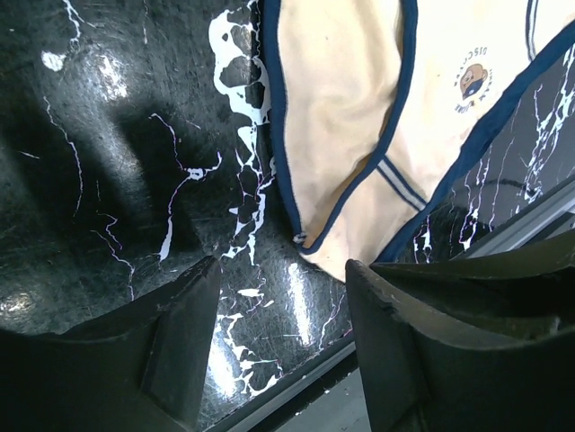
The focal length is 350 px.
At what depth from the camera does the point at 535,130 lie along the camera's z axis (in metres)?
0.303

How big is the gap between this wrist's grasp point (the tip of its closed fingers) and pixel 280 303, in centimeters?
5.6

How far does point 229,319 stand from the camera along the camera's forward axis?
0.591 feet

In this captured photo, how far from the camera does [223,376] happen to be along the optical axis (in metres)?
0.192

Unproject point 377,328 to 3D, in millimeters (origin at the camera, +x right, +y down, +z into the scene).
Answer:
(25, 31, 99)

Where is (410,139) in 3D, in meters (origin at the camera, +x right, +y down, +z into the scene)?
(0.069, -0.045, 0.199)

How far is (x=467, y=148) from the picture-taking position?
245mm

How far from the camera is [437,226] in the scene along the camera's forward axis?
265mm

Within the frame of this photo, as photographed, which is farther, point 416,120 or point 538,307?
point 416,120

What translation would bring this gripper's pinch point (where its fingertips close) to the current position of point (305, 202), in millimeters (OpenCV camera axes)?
(11, -28, 31)

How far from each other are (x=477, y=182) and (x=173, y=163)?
0.242 m

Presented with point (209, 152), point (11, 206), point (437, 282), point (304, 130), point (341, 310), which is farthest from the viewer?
point (341, 310)

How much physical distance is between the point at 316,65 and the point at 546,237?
0.389 m

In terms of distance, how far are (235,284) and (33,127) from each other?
0.344 feet

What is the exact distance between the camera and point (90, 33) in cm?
10.6

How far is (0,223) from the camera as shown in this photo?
11.0 cm

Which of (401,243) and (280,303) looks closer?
(280,303)

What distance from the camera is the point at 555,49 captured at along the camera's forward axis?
0.261 m

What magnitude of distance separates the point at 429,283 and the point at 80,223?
170 millimetres

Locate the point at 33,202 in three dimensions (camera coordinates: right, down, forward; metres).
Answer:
(-0.083, -0.006, 0.113)

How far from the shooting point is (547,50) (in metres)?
0.254

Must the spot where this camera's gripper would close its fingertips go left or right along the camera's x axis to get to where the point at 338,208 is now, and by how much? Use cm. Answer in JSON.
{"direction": "right", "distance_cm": 2.8}

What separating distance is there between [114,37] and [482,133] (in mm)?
237

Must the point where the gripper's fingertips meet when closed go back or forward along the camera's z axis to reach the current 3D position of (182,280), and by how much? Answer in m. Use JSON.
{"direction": "back", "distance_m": 0.039}

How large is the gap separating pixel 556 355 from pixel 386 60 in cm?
16.2

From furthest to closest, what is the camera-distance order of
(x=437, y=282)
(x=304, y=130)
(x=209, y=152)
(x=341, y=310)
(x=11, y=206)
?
(x=341, y=310) → (x=437, y=282) → (x=304, y=130) → (x=209, y=152) → (x=11, y=206)

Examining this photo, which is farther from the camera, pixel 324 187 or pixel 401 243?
pixel 401 243
